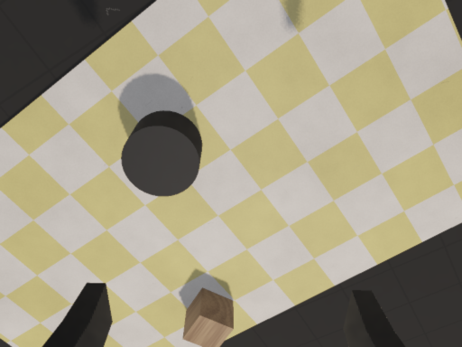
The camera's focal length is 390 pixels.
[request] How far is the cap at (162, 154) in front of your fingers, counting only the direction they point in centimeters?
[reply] 8.6
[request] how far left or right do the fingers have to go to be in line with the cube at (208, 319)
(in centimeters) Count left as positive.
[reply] 1.5
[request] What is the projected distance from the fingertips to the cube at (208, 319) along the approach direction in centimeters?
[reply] 8.3
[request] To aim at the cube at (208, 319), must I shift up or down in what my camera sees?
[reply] down
